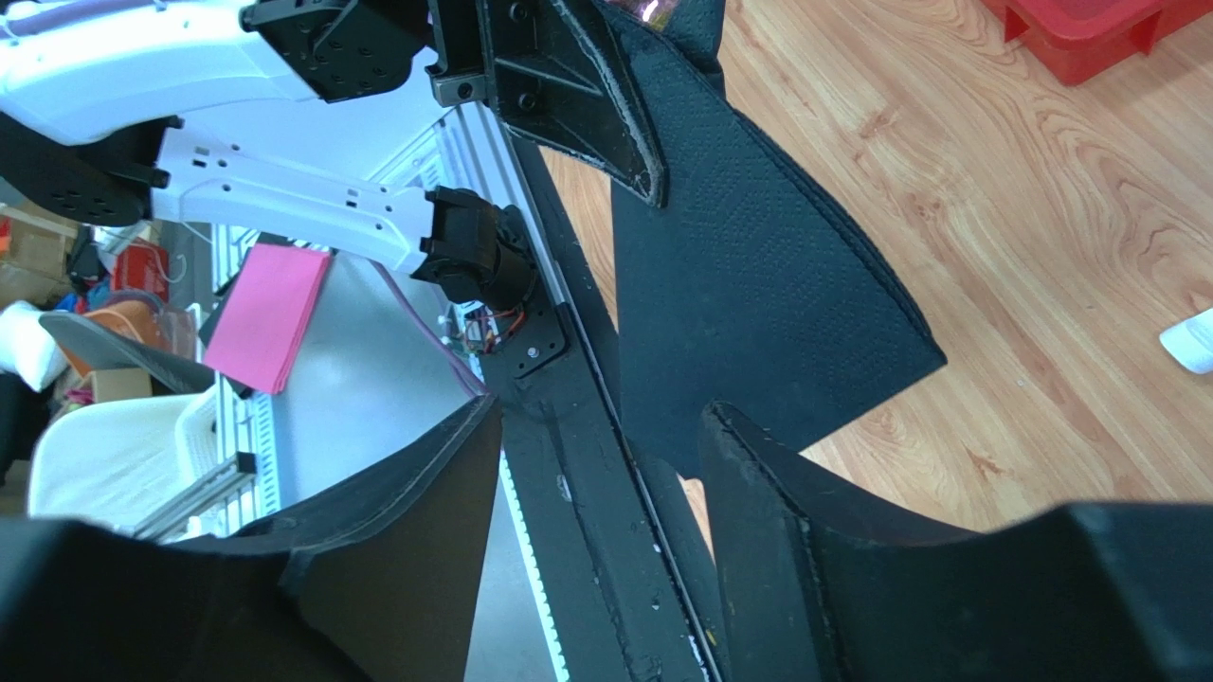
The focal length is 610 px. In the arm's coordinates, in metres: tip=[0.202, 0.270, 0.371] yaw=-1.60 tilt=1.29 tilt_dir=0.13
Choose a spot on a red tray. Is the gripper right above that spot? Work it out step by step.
Red tray: pixel (1084, 34)
Spot straight below the gripper: (837, 515)
Error right in the picture ≈ 0.194 m
Error up in the picture ≈ 0.270 m
Picture right, in the arm's axes = (cos(yaw), sin(yaw)) = (cos(-1.60), sin(-1.60)) = (-0.029, -1.000)
Picture up, in the arm's axes = (-sin(yaw), cos(yaw)) = (1.000, -0.029)
Move = error right × picture right + error up × picture up = 0.194 × (-0.029, -1.000) + 0.270 × (1.000, -0.029) = (0.264, -0.202) m
Goal = tip + move = (0.202, 0.270) + (0.264, -0.202) = (0.466, 0.068) m
Length of the move = √(0.264² + (-0.202)²) = 0.332 m
Lined up (within 0.02 m)? 0.332 ≥ 0.02, so no
